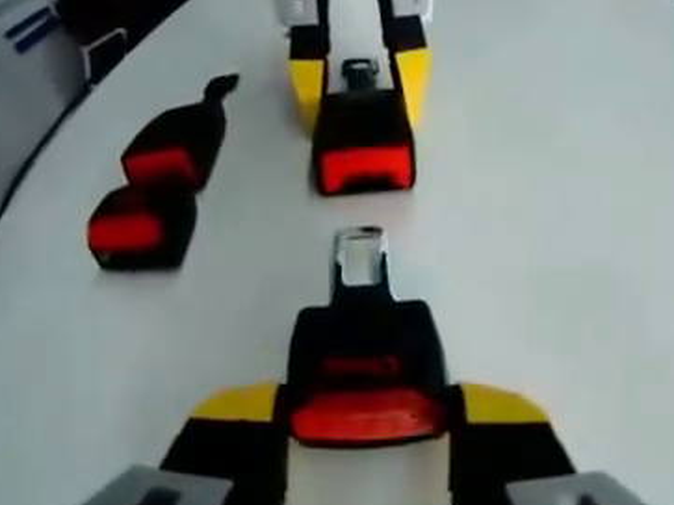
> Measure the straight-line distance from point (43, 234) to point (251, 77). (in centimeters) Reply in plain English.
It's about 21.4 centimetres.
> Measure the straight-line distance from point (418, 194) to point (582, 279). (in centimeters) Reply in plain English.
It's about 9.1 centimetres.
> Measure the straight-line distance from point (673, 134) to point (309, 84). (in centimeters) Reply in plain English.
It's about 27.2 centimetres.
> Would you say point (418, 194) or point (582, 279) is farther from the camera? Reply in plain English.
That's point (418, 194).
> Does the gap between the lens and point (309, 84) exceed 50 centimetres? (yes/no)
no
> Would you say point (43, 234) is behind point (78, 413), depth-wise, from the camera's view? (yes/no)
yes
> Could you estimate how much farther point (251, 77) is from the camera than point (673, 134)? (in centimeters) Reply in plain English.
It's 10.4 centimetres deeper.
